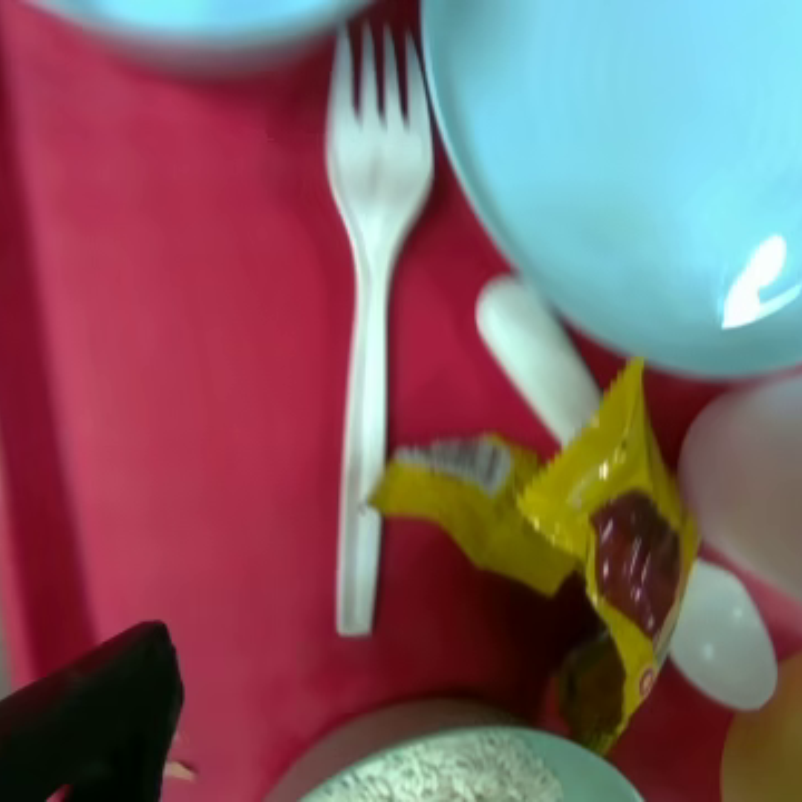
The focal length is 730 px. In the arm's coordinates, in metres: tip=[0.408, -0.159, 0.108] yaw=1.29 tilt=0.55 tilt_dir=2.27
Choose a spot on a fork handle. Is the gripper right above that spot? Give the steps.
Fork handle: at (364, 433)
Where the gripper would land: (379, 521)
Offset right in the picture ≈ -0.005 m
Offset up in the picture ≈ 0.025 m
Picture right, in the arm's axes = (cos(yaw), sin(yaw)) = (cos(1.29), sin(1.29)) = (0.277, 0.961)
Picture up, in the arm's axes = (-sin(yaw), cos(yaw)) = (-0.961, 0.277)
Move = offset right × picture right + offset up × picture up = -0.005 × (0.277, 0.961) + 0.025 × (-0.961, 0.277) = (-0.025, 0.002) m
Target = tip + move = (0.408, -0.159) + (-0.025, 0.002) = (0.383, -0.157) m
Distance to move = √((-0.025)² + 0.002²) = 0.025 m
Lined up (within 0.02 m)? 0.025 ≥ 0.02, so no
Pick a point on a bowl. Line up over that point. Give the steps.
Bowl: at (700, 143)
Where the gripper would land: (379, 521)
Offset right in the picture ≈ 0.102 m
Offset up in the picture ≈ 0.117 m
Picture right, in the arm's axes = (cos(yaw), sin(yaw)) = (cos(1.29), sin(1.29)) = (0.277, 0.961)
Picture up, in the arm's axes = (-sin(yaw), cos(yaw)) = (-0.961, 0.277)
Move = offset right × picture right + offset up × picture up = 0.102 × (0.277, 0.961) + 0.117 × (-0.961, 0.277) = (-0.084, 0.130) m
Target = tip + move = (0.408, -0.159) + (-0.084, 0.130) = (0.324, -0.029) m
Distance to move = √((-0.084)² + 0.130²) = 0.155 m
Already lined up (within 0.02 m)? 0.155 ≥ 0.02, so no
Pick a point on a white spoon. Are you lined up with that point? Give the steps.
White spoon: at (720, 647)
Where the gripper would land: (379, 521)
Offset right in the picture ≈ 0.110 m
Offset up in the picture ≈ -0.045 m
Picture right, in the arm's axes = (cos(yaw), sin(yaw)) = (cos(1.29), sin(1.29)) = (0.277, 0.961)
Picture up, in the arm's axes = (-sin(yaw), cos(yaw)) = (-0.961, 0.277)
Move = offset right × picture right + offset up × picture up = 0.110 × (0.277, 0.961) + (-0.045) × (-0.961, 0.277) = (0.074, 0.093) m
Target = tip + move = (0.408, -0.159) + (0.074, 0.093) = (0.482, -0.066) m
Distance to move = √(0.074² + 0.093²) = 0.119 m
Lined up (within 0.02 m)? 0.119 ≥ 0.02, so no
